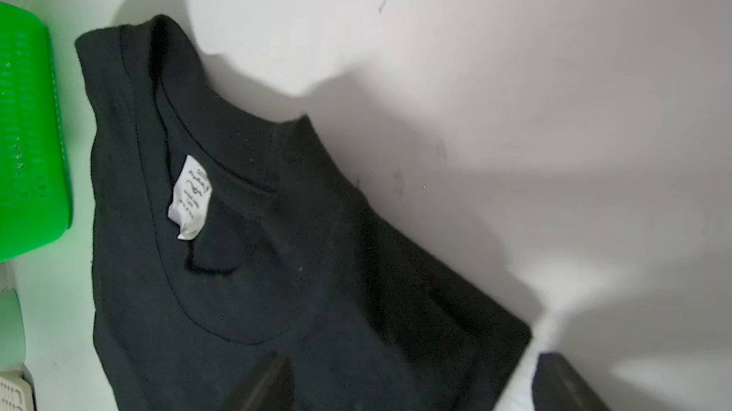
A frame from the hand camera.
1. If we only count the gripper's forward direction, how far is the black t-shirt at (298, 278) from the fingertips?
Around 3.8cm forward.
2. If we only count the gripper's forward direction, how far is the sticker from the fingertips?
Around 9.1cm forward.
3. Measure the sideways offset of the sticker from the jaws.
9.8cm to the left, roughly.
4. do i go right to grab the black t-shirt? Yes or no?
No
